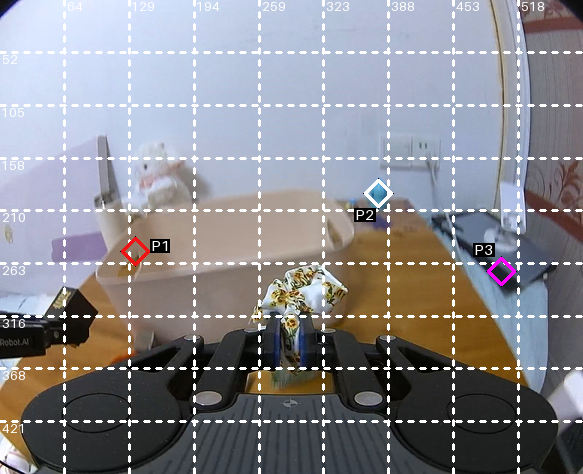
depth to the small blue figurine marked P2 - 60.0 cm.
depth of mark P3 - 43.4 cm.
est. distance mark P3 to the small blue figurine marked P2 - 33.3 cm.
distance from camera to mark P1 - 35.5 cm.
